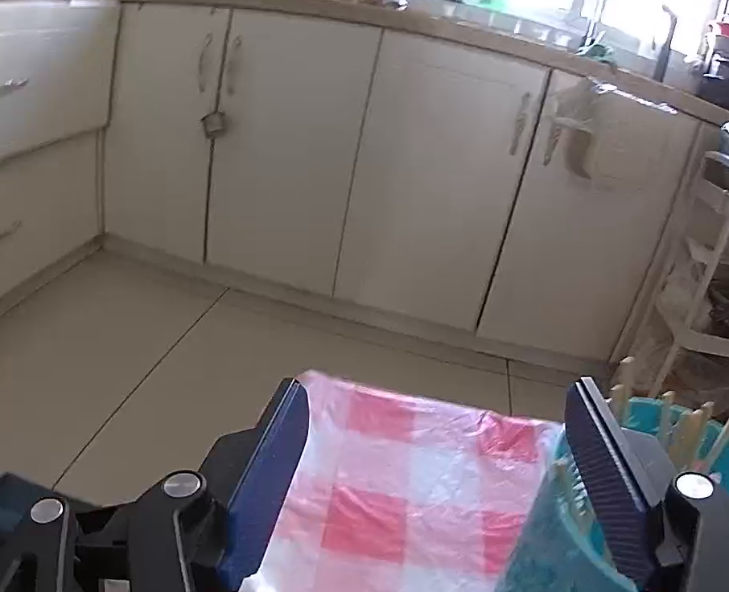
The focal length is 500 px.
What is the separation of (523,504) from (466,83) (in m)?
0.869

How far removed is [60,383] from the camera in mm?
904

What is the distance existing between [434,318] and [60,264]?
1036mm

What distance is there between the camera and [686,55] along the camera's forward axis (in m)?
1.266

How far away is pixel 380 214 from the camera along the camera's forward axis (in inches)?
44.54

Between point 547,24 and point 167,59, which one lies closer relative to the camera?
point 167,59

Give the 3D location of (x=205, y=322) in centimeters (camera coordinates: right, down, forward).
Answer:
(-39.9, 6.8, 119.8)

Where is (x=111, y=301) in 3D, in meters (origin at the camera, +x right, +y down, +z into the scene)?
(-0.668, 0.023, 1.183)

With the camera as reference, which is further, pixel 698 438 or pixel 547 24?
pixel 547 24

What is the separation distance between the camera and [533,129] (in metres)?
0.966

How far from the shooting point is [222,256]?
4.222 ft

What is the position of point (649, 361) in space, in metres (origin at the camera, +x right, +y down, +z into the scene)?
(0.615, 0.154, 0.947)

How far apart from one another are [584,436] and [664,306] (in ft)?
3.297

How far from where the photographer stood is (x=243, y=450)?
0.094 metres

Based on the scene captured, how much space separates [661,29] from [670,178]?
65.9cm

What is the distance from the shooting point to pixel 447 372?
1191 millimetres

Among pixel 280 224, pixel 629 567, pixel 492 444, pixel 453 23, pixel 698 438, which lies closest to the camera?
pixel 629 567

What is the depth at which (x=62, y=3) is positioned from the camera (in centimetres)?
80.3

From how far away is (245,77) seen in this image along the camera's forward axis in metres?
1.048

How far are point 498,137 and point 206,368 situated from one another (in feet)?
2.662

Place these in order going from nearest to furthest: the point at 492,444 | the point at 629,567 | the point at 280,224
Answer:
1. the point at 629,567
2. the point at 492,444
3. the point at 280,224

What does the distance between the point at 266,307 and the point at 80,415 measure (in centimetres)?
58.3
